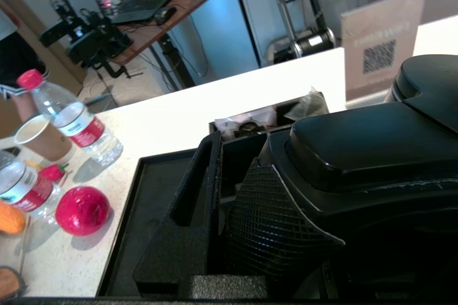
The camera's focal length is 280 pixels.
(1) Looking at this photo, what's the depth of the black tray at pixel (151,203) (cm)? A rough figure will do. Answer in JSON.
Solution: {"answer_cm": 47}
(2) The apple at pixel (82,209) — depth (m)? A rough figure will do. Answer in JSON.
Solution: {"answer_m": 0.43}
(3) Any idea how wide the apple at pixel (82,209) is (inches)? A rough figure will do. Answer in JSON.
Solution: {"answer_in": 3}
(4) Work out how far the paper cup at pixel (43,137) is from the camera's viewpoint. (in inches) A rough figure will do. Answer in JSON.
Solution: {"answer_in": 22}
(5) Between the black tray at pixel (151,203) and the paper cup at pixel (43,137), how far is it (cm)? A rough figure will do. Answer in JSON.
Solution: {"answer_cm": 30}
